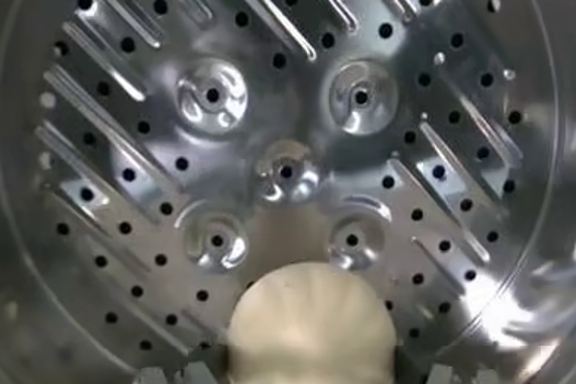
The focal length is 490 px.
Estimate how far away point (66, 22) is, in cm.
22.0
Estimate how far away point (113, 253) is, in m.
0.259
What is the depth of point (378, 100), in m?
0.240
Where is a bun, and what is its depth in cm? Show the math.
Pixel: (309, 333)
Opposite edges: (227, 331), (395, 331)
Span in pixels = 395 - 227 = 168 px
Physical span: about 8.6 cm
Depth = focal length * physical span / span in pixels = 490 * 8.6 / 168 = 25.1 cm
